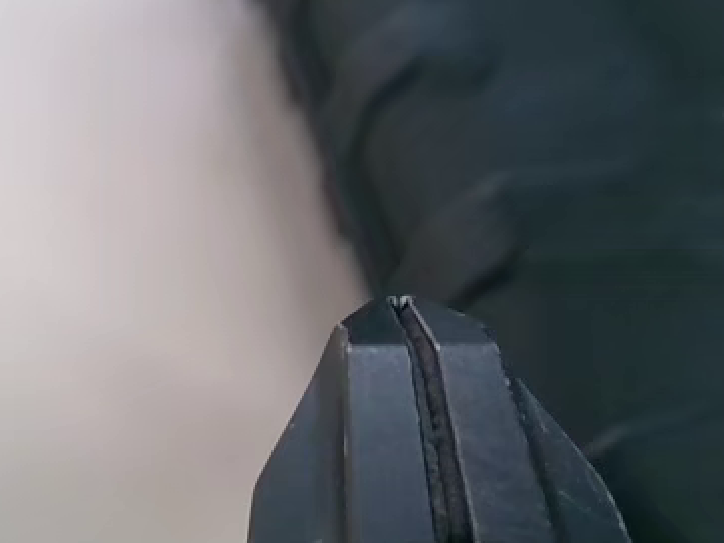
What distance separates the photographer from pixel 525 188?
13.4 cm

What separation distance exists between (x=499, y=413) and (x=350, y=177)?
100 millimetres

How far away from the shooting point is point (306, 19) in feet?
0.615

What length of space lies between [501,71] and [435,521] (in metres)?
0.112

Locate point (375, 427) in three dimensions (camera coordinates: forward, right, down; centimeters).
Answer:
(6.5, 0.1, 1.3)

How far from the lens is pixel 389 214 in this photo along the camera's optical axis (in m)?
0.151

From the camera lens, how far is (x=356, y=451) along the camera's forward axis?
0.063 m

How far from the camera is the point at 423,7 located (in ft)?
0.540

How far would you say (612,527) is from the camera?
0.063m

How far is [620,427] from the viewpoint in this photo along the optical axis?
0.355ft

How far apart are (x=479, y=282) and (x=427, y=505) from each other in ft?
0.222

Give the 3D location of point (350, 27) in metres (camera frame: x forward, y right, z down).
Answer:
(0.171, -0.003, -0.052)

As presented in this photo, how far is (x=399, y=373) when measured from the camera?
7.1 centimetres

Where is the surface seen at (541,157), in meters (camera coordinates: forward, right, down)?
(0.139, 0.031, -0.020)

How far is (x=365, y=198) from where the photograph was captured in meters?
0.158
